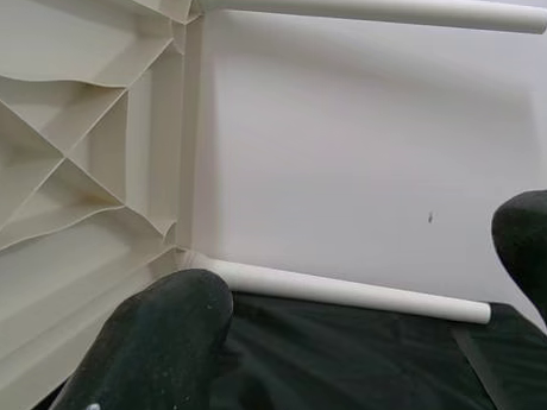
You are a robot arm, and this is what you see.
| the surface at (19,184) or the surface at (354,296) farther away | surface at (354,296) |
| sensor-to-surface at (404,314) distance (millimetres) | 564 |
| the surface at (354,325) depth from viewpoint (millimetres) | 527 |
